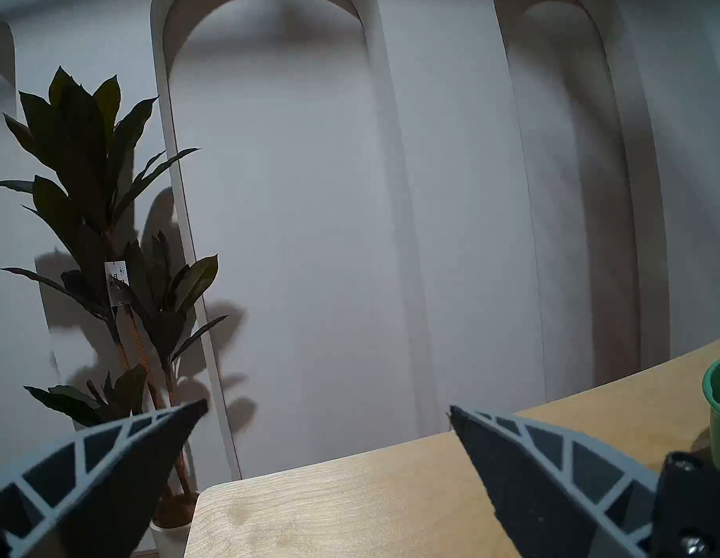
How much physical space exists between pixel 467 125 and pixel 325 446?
139.1cm

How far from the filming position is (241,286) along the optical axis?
1.442 m

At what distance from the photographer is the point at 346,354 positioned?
1553mm

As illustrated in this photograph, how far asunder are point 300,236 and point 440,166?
58.5 centimetres

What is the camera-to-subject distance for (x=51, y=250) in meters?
1.102

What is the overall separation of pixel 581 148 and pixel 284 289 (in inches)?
60.72

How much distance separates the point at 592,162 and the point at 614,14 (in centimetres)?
76.5

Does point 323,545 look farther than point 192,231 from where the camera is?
No

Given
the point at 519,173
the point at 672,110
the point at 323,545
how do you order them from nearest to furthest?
the point at 323,545 → the point at 519,173 → the point at 672,110

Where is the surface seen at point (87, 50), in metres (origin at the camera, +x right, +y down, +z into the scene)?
(-0.884, -0.769, 1.090)

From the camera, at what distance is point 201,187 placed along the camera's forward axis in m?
1.391

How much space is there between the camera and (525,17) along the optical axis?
171.5 cm

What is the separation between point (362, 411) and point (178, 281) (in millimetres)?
907

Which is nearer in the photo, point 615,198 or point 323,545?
point 323,545

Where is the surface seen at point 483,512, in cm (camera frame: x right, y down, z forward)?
(10.1, 18.4, 28.6)

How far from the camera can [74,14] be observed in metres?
1.068

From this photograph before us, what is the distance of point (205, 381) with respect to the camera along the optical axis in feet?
4.059

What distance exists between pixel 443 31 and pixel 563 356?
59.75 inches

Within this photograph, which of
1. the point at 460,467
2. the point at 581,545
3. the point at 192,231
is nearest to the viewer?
the point at 581,545

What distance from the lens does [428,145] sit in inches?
55.43

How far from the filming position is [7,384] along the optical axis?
120.6cm

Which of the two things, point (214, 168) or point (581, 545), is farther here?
point (214, 168)

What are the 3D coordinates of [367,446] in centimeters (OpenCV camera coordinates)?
(3.8, 71.6, 159.3)
